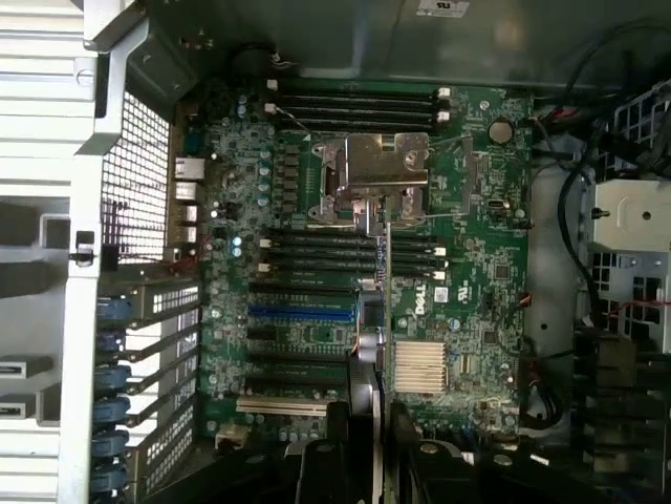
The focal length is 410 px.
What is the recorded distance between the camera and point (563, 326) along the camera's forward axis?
36.9cm

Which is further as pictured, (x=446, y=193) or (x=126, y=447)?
(x=446, y=193)

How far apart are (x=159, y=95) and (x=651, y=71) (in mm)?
376

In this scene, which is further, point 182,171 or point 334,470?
point 182,171

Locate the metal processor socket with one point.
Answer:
(372,177)

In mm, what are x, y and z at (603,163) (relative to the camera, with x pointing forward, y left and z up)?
(348, -229, 80)

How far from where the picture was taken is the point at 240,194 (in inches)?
14.37

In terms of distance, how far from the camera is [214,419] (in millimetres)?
364

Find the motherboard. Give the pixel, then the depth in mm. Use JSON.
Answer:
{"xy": [473, 210], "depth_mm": 362}

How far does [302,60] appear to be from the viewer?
343mm

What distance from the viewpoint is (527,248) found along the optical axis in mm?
363

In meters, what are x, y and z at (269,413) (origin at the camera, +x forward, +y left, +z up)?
(0.355, 0.056, -0.135)

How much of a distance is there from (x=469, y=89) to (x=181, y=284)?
29.6 centimetres

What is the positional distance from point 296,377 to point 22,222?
0.940ft

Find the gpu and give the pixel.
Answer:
(385,289)

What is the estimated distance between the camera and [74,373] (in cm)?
21.4

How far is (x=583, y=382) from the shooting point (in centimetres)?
31.3

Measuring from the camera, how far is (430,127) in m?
0.360

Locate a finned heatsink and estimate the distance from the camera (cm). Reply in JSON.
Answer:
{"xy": [419, 368], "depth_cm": 35.9}

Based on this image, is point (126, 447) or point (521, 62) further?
point (521, 62)
